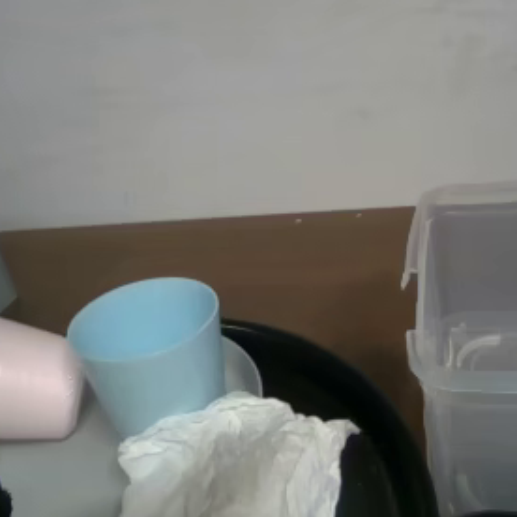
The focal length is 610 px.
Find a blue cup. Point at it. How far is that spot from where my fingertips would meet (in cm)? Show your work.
Where the fingertips would meet: pixel (294, 509), depth ≈ 9.5 cm
Blue cup: pixel (145, 336), depth ≈ 34.6 cm
Ahead = object depth − fingertip depth = 34.6 − 9.5 = 25.1 cm
Right of the fingertips ≈ -8.6 cm
Down from the fingertips ≈ -0.6 cm
Total distance = √(ahead² + right² + down²) = √(25.1² + (-8.6)² + (-0.6)²) = 26.5 cm
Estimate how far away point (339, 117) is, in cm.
58.3
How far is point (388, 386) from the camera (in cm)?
38.0
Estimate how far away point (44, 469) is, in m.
0.350
